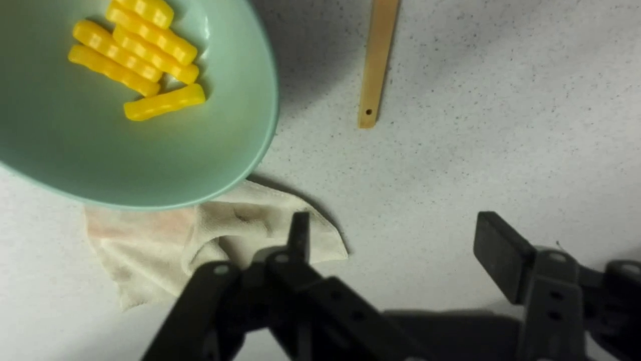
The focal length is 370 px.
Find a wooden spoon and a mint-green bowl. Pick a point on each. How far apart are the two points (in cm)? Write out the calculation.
Wooden spoon: at (378, 55), depth ≈ 26.1 cm
Mint-green bowl: at (225, 135), depth ≈ 24.4 cm
Difference across the image ≈ 12.0 cm
Depth difference = 26.1 − 24.4 = 1.7 cm
Straight-line distance = √(difference across the image² + depth difference²) = √(12.0² + 1.7²) = 12.1 cm
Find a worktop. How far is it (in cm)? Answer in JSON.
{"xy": [450, 125], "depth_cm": 31.8}
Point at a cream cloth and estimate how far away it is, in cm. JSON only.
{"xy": [150, 253], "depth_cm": 40.5}
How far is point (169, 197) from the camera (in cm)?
23.5
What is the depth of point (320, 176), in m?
0.344
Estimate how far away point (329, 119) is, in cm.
30.1
